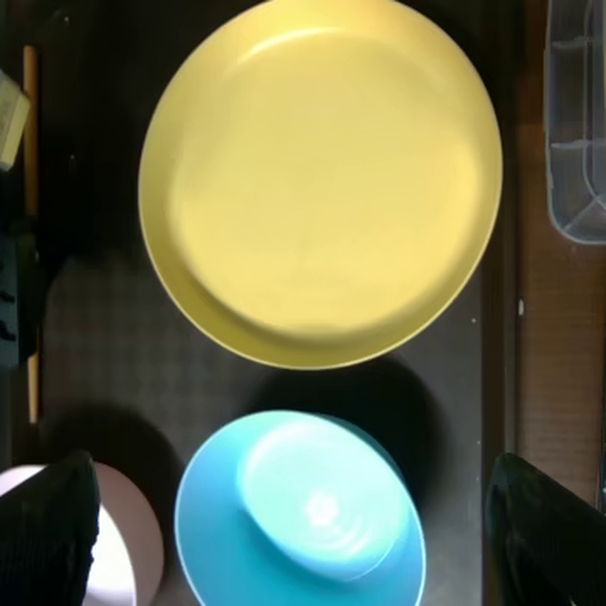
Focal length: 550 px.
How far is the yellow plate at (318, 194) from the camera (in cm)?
28.1
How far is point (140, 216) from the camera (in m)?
0.30
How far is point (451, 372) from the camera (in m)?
0.26
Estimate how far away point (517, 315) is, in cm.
25.4
